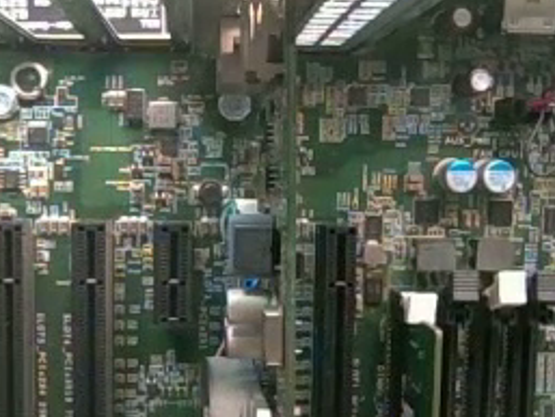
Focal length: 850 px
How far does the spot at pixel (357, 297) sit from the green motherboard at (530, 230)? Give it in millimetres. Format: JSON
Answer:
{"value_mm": 48}
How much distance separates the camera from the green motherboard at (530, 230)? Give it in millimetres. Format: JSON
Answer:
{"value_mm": 224}
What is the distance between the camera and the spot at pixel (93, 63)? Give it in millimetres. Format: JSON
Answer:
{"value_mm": 213}
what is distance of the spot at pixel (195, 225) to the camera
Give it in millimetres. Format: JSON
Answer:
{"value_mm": 216}
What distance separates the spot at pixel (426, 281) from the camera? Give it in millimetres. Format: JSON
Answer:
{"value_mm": 220}
